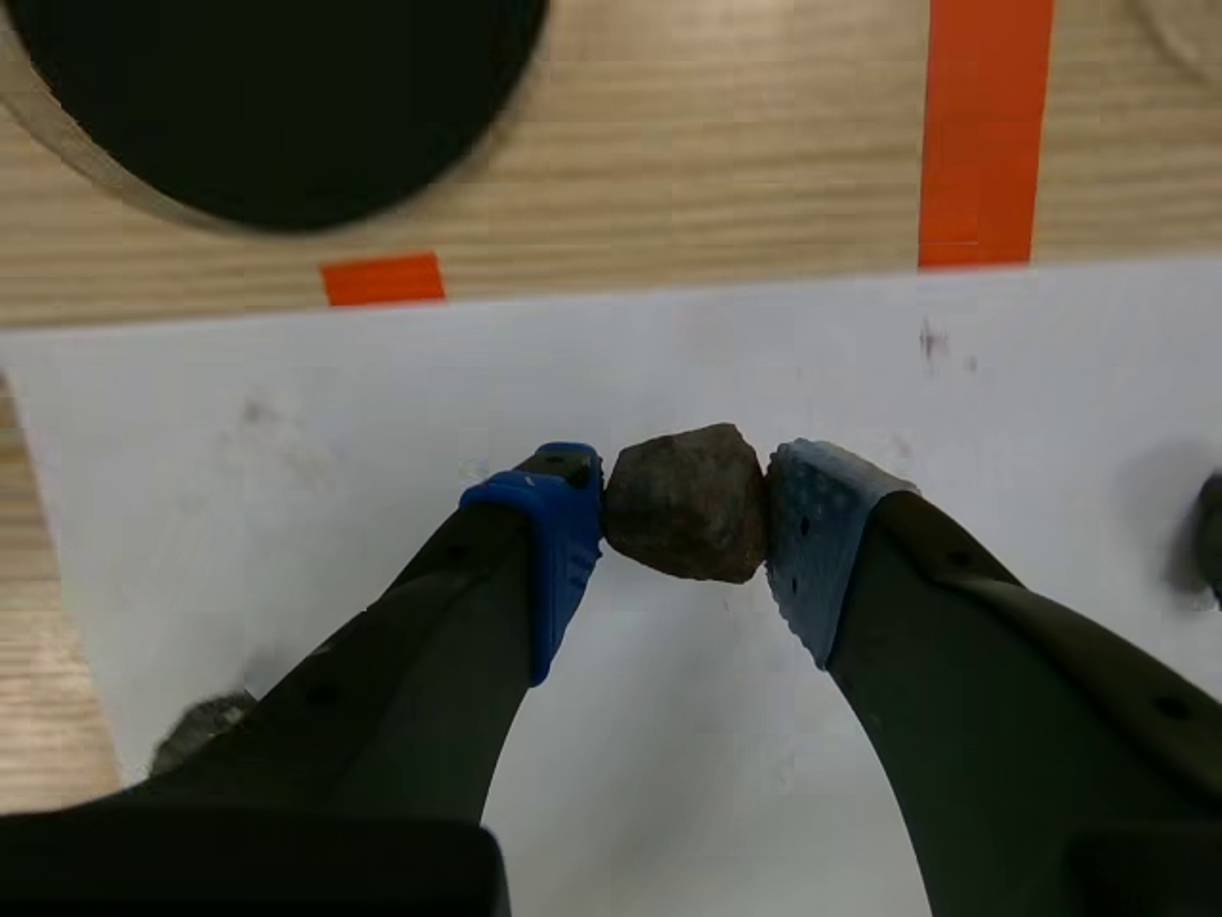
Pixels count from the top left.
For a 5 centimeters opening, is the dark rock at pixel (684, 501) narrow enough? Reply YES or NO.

YES

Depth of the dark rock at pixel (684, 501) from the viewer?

12.6 centimeters

